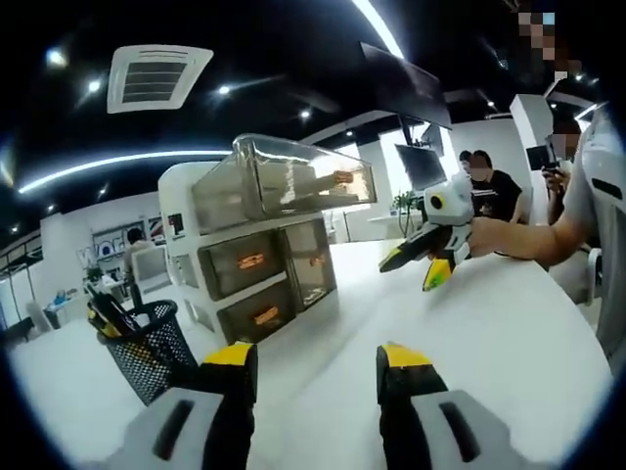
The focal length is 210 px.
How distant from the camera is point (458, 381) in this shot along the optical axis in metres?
0.109

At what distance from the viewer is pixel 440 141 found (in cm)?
135.4

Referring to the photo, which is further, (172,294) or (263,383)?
(172,294)

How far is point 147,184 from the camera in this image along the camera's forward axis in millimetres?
3428

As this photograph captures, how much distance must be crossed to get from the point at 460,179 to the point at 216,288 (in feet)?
1.168

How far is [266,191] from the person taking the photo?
0.129 meters

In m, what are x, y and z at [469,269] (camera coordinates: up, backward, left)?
(-0.043, -0.309, -0.286)

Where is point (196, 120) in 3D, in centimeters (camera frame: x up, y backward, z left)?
(194.1, -233.7, 187.3)

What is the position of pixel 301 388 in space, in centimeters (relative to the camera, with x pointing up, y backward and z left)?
(-12.7, -15.4, 1.4)

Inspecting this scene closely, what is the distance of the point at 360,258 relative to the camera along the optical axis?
0.602m

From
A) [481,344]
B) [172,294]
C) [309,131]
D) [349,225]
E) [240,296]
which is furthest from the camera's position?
[349,225]

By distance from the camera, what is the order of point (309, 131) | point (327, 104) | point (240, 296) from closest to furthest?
point (240, 296) → point (327, 104) → point (309, 131)

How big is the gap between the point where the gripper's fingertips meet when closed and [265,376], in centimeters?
10.9

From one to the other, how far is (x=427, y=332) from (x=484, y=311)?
0.274ft

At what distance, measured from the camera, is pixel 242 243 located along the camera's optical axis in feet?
0.745

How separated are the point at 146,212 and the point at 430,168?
5398 millimetres

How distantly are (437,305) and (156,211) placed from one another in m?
5.515

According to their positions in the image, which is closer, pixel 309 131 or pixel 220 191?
pixel 220 191

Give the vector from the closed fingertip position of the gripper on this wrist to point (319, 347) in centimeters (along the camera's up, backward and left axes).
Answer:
(-6.4, -9.3, -0.5)

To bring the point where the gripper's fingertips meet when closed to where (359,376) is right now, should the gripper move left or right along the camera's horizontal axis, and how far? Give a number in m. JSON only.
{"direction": "right", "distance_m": 0.040}

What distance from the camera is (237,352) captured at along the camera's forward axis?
8.9 centimetres

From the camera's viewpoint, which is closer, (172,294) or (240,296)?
(240,296)

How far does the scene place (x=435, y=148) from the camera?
1.461 m

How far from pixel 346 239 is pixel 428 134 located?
3.372 meters

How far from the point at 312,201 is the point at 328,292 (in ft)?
0.730

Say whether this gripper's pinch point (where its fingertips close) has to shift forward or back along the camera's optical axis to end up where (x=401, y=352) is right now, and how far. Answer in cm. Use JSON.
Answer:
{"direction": "back", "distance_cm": 3.4}

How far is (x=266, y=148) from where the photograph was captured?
5.06 inches
